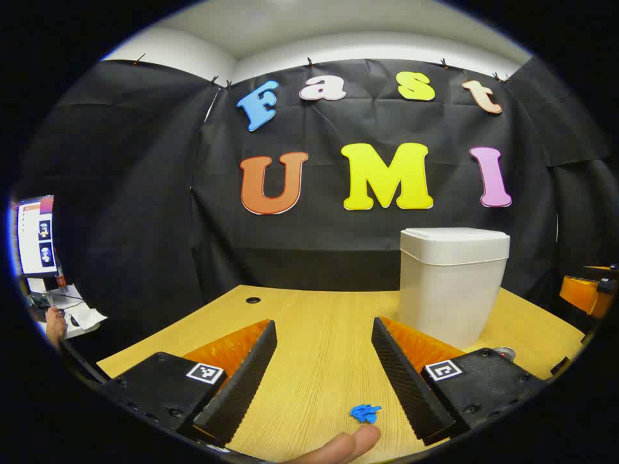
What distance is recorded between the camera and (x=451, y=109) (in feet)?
1.857

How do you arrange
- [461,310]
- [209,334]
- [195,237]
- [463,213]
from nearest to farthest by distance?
[461,310], [209,334], [463,213], [195,237]

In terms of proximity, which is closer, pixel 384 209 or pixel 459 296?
pixel 459 296

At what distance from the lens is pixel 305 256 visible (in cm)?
73.7

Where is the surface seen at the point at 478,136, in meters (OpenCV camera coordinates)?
(0.696, -0.473, 0.554)

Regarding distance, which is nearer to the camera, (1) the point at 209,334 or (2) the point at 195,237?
(1) the point at 209,334

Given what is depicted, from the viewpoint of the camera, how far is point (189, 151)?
791 mm

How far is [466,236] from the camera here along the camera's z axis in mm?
234

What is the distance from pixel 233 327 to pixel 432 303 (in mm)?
425

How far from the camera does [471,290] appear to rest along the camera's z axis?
22.8 centimetres

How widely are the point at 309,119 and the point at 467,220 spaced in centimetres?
76.6

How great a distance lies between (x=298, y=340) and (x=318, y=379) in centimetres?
13.1

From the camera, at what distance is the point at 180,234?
77.1cm

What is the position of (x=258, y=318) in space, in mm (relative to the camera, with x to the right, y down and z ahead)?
(-134, 247, 470)

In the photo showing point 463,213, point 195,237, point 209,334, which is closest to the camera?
point 209,334

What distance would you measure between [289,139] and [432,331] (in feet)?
2.749

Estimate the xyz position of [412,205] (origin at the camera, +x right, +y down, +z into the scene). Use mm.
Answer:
(353, -105, 644)

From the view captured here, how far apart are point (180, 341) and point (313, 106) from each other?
1017 mm

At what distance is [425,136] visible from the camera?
2.019 feet

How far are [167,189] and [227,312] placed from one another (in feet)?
2.020

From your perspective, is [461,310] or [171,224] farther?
[171,224]

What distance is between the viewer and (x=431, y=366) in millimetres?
57

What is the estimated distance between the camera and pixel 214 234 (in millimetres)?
818
